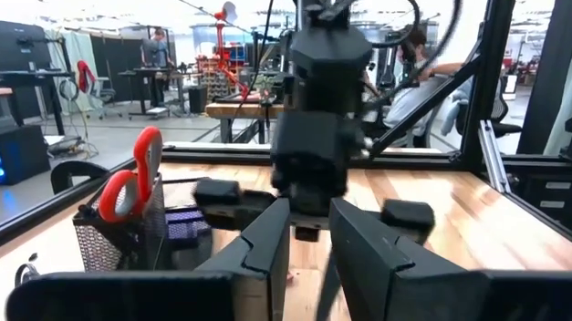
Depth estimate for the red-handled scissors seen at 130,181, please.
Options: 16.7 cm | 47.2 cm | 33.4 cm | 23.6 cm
23.6 cm
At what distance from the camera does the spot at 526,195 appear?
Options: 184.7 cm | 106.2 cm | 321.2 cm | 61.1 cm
61.1 cm
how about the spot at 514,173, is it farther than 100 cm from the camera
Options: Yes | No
No
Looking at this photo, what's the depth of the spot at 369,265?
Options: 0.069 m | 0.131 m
0.069 m
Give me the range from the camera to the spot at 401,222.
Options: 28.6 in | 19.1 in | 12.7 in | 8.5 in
8.5 in
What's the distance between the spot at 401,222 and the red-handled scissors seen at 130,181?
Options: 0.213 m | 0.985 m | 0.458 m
0.213 m
